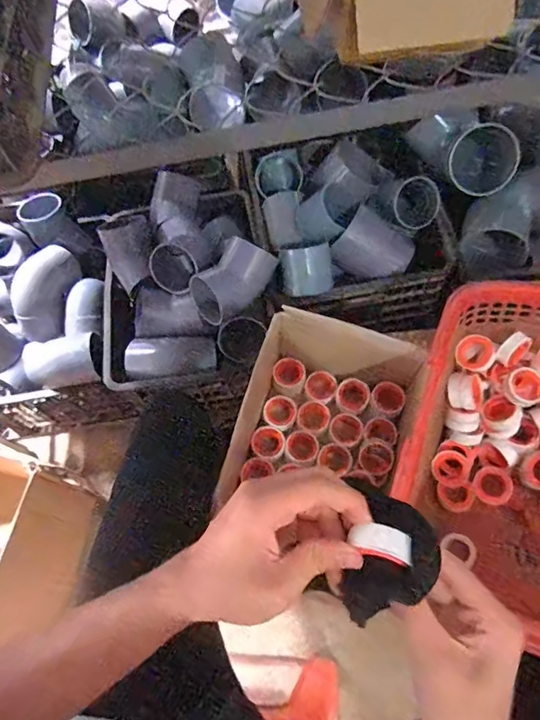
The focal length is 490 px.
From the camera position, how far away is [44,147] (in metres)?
1.124

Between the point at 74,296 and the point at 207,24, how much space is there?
2.711ft

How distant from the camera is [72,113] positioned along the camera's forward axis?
1.120 meters

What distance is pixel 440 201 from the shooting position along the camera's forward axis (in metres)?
0.941

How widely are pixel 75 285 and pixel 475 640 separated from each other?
95.3 cm

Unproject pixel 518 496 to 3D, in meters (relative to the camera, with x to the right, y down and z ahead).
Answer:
(0.377, 0.208, 0.743)

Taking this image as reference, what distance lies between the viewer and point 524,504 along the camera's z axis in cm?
73.9

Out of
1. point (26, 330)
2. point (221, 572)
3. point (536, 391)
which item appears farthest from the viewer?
point (26, 330)

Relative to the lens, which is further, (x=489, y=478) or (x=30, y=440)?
(x=30, y=440)

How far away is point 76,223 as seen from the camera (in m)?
1.133

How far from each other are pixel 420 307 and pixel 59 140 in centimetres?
90.0

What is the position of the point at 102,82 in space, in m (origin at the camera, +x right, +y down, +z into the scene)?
(-0.382, -0.631, 1.116)

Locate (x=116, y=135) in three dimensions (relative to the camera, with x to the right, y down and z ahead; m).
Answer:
(-0.378, -0.553, 1.207)

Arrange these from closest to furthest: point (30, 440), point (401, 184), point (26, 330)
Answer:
1. point (401, 184)
2. point (26, 330)
3. point (30, 440)

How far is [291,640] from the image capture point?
100.9 cm

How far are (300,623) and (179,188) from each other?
940mm

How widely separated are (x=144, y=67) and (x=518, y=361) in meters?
1.063

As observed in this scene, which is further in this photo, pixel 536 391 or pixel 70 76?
pixel 70 76

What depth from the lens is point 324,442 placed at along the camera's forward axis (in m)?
0.804

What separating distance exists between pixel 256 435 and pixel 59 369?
17.01 inches

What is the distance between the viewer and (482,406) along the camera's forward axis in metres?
0.760

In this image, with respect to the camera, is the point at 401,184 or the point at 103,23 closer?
the point at 401,184

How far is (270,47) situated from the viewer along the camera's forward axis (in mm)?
1092
